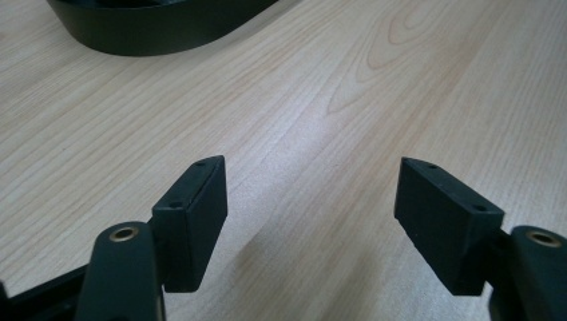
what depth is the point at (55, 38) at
19.8cm.
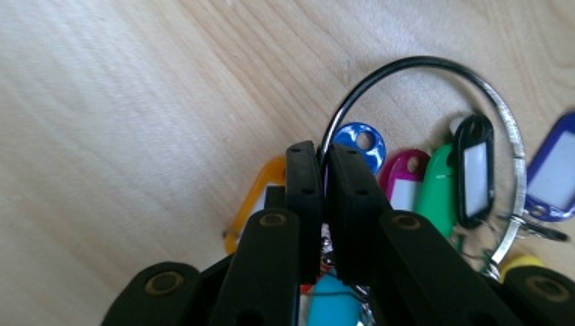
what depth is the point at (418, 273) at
5.5cm.
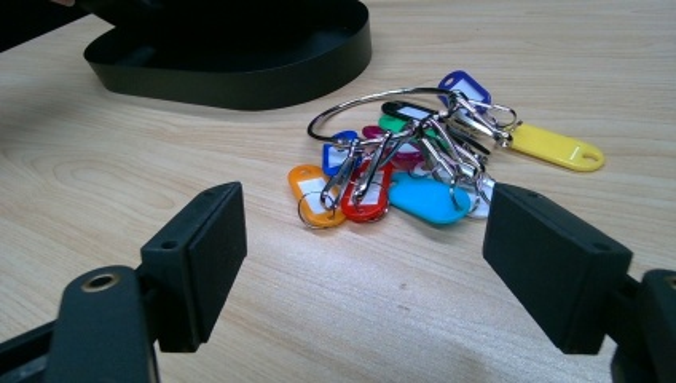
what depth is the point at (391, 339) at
12.3cm.
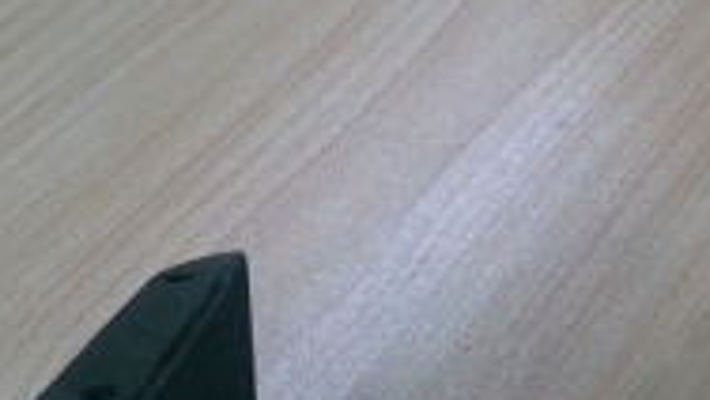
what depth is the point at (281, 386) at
11.8cm.
